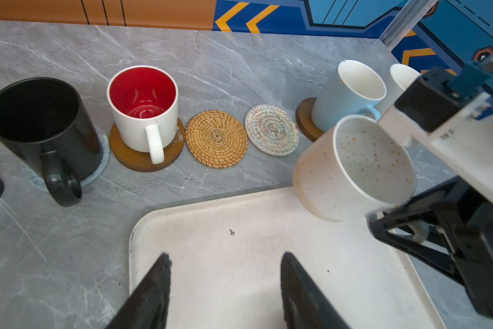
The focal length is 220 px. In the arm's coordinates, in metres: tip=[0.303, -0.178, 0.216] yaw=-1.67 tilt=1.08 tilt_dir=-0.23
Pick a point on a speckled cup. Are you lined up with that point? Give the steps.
Speckled cup: pixel (341, 197)
Where the gripper would land if it went straight down: (186, 288)
Gap right in the image ~ 0.127 m
Gap up in the image ~ 0.063 m
Image right, in the arm's axes = (cos(yaw), sin(yaw)) = (cos(-1.67), sin(-1.67)) = (-0.099, -0.995)
Image up, in the arm's axes = (-sin(yaw), cos(yaw)) = (0.995, -0.099)
Move = gap right * image right + gap up * image up = 0.127 * (-0.099, -0.995) + 0.063 * (0.995, -0.099) = (0.050, -0.133) m
Target = tip + move = (0.303, -0.178) + (0.050, -0.133) = (0.353, -0.311) m
Distance to move = sqrt(0.050**2 + (-0.133)**2) = 0.142 m
Lined up (within 0.02 m)? 0.142 >= 0.02, so no
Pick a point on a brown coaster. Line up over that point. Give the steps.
Brown coaster: pixel (136, 160)
Where the gripper would land if it went straight down: (186, 288)
Gap right in the image ~ -0.085 m
Gap up in the image ~ 0.145 m
Image right, in the arm's axes = (cos(yaw), sin(yaw)) = (cos(-1.67), sin(-1.67)) = (-0.099, -0.995)
Image up, in the arm's axes = (-sin(yaw), cos(yaw)) = (0.995, -0.099)
Move = gap right * image right + gap up * image up = -0.085 * (-0.099, -0.995) + 0.145 * (0.995, -0.099) = (0.153, 0.070) m
Target = tip + move = (0.303, -0.178) + (0.153, 0.070) = (0.456, -0.108) m
Distance to move = sqrt(0.153**2 + 0.070**2) = 0.168 m
Lined up already (within 0.02 m)? 0.168 >= 0.02, so no
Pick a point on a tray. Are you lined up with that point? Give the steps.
Tray: pixel (224, 239)
Where the gripper would land if it went straight down: (186, 288)
Gap right in the image ~ 0.046 m
Gap up in the image ~ 0.053 m
Image right, in the arm's axes = (cos(yaw), sin(yaw)) = (cos(-1.67), sin(-1.67)) = (-0.099, -0.995)
Image up, in the arm's axes = (-sin(yaw), cos(yaw)) = (0.995, -0.099)
Move = gap right * image right + gap up * image up = 0.046 * (-0.099, -0.995) + 0.053 * (0.995, -0.099) = (0.048, -0.051) m
Target = tip + move = (0.303, -0.178) + (0.048, -0.051) = (0.351, -0.229) m
Distance to move = sqrt(0.048**2 + (-0.051)**2) = 0.070 m
Lined up (within 0.02 m)? 0.070 >= 0.02, so no
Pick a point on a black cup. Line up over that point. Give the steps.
Black cup: pixel (37, 117)
Where the gripper would land if it went straight down: (186, 288)
Gap right in the image ~ -0.199 m
Gap up in the image ~ 0.164 m
Image right, in the arm's axes = (cos(yaw), sin(yaw)) = (cos(-1.67), sin(-1.67)) = (-0.099, -0.995)
Image up, in the arm's axes = (-sin(yaw), cos(yaw)) = (0.995, -0.099)
Move = gap right * image right + gap up * image up = -0.199 * (-0.099, -0.995) + 0.164 * (0.995, -0.099) = (0.183, 0.182) m
Target = tip + move = (0.303, -0.178) + (0.183, 0.182) = (0.486, 0.004) m
Distance to move = sqrt(0.183**2 + 0.182**2) = 0.258 m
Lined up already (within 0.02 m)? 0.258 >= 0.02, so no
